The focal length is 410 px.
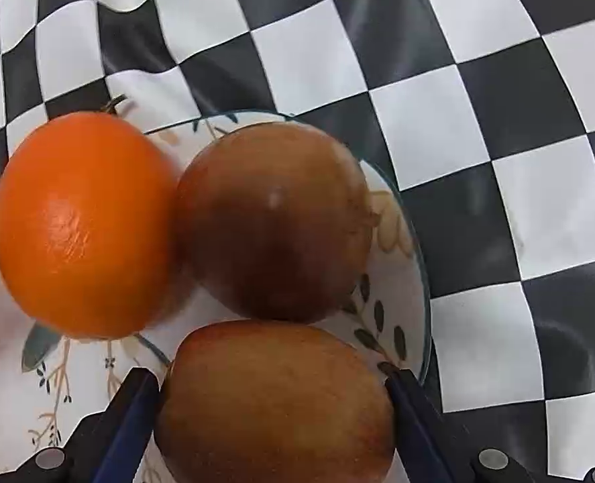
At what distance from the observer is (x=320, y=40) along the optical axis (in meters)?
0.157

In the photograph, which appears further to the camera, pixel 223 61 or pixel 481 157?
pixel 223 61

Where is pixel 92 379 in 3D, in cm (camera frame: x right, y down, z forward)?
(-9.3, 6.2, 16.5)

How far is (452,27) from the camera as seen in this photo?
14.3 cm

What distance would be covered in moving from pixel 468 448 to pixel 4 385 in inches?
8.52

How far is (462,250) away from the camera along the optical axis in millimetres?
140

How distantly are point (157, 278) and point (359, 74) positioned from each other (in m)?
0.110

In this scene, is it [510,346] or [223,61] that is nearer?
[510,346]

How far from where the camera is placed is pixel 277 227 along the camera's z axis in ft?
0.358

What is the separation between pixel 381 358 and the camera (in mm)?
141

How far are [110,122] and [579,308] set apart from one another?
17.3cm

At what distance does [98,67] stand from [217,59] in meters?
0.054

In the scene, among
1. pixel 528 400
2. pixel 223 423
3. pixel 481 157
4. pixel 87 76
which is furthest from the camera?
pixel 87 76

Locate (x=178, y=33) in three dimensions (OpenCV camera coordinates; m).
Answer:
(-0.053, -0.098, 0.170)

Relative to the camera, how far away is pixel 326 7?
0.502 ft

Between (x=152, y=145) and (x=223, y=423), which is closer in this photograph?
(x=223, y=423)

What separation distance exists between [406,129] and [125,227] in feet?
0.357

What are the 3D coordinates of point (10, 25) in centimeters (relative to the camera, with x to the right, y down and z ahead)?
(-15.5, -12.4, 16.5)

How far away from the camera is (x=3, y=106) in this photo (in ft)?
0.582

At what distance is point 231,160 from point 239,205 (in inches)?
0.53

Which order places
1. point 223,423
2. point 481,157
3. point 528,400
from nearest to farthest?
1. point 223,423
2. point 528,400
3. point 481,157

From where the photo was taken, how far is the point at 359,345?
14.8 cm

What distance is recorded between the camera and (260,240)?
0.110m
